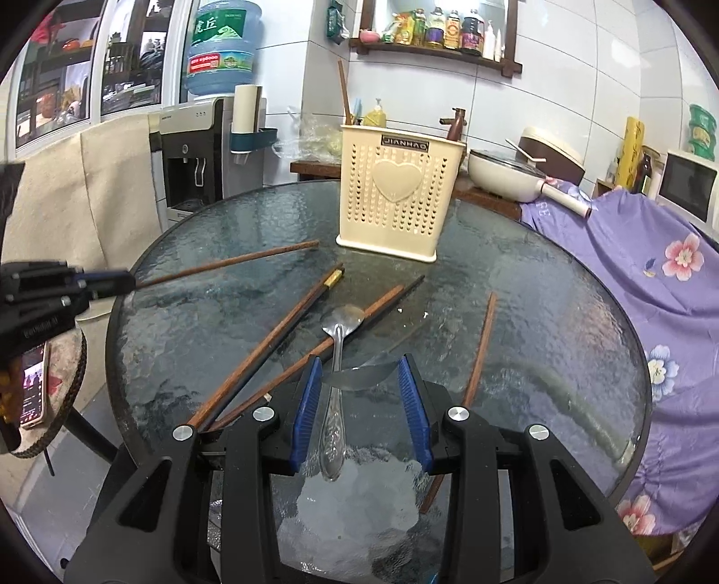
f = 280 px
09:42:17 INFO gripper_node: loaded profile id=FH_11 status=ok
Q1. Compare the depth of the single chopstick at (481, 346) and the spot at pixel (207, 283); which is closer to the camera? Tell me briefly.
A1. The nearer one is the single chopstick at (481, 346).

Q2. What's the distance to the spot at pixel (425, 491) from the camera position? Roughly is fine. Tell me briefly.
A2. It's about 13 cm away.

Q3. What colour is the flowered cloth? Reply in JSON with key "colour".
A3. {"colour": "purple"}

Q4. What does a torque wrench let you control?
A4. how tightly a fastener is turned

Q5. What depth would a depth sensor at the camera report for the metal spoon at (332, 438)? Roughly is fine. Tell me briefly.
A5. Around 15 cm.

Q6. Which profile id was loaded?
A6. FH_11

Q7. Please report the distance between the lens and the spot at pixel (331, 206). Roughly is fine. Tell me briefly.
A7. Close to 50 cm.

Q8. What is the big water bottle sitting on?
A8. the water dispenser

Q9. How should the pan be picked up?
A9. Hold it by its long handle and keep it level so nothing tips out.

